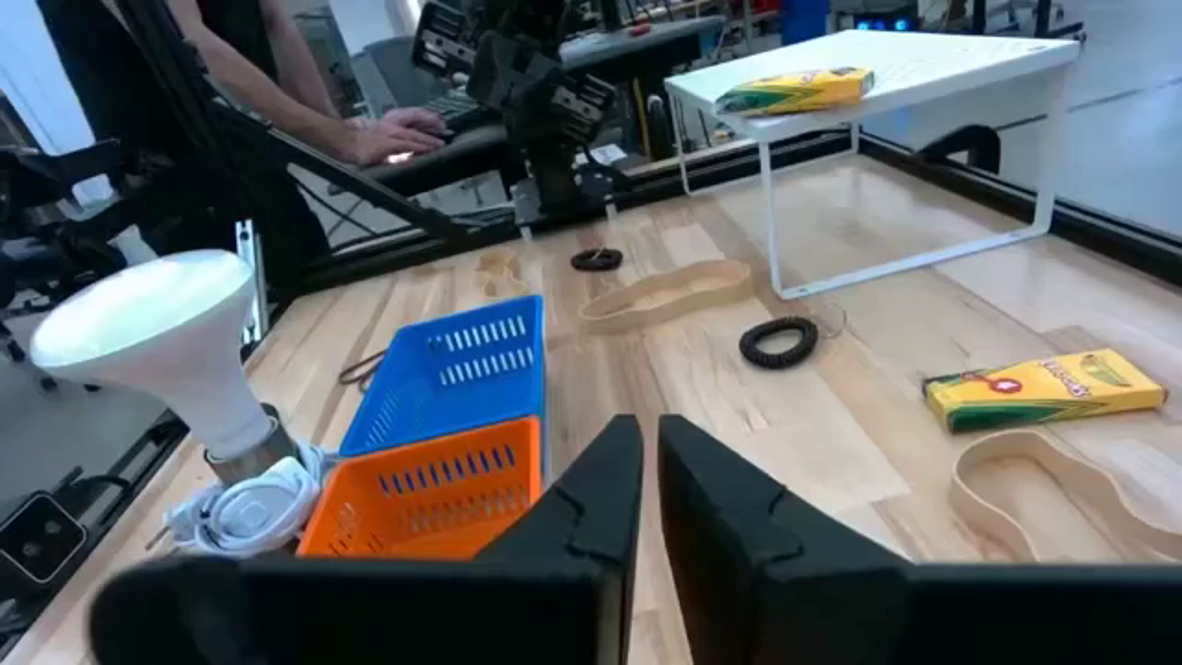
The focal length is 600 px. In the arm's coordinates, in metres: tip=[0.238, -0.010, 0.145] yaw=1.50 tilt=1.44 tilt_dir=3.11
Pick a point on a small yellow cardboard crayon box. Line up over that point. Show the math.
Small yellow cardboard crayon box: at (1081, 385)
Where the gripper would land: below the image
Offset right in the image ≈ 0.210 m
Offset up in the image ≈ 0.169 m
Image right, in the arm's axes = (cos(yaw), sin(yaw)) = (cos(1.50), sin(1.50)) = (0.071, 0.997)
Image up, in the arm's axes = (-sin(yaw), cos(yaw)) = (-0.997, 0.071)
Move = offset right * image right + offset up * image up = 0.210 * (0.071, 0.997) + 0.169 * (-0.997, 0.071) = (-0.154, 0.221) m
Target = tip + move = (0.238, -0.010) + (-0.154, 0.221) = (0.084, 0.211) m
Distance to move = sqrt((-0.154)^2 + 0.221^2) = 0.269 m
Lined up to begin with (within 0.02 m)? 0.269 >= 0.02, so no
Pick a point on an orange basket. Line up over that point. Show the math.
Orange basket: at (420, 499)
Where the gripper would land: below the image
Offset right in the image ≈ -0.140 m
Offset up in the image ≈ 0.156 m
Image right, in the arm's axes = (cos(yaw), sin(yaw)) = (cos(1.50), sin(1.50)) = (0.071, 0.997)
Image up, in the arm's axes = (-sin(yaw), cos(yaw)) = (-0.997, 0.071)
Move = offset right * image right + offset up * image up = -0.140 * (0.071, 0.997) + 0.156 * (-0.997, 0.071) = (-0.165, -0.129) m
Target = tip + move = (0.238, -0.010) + (-0.165, -0.129) = (0.073, -0.139) m
Distance to move = sqrt((-0.165)^2 + (-0.129)^2) = 0.209 m
Lined up to begin with (within 0.02 m)? 0.209 >= 0.02, so no
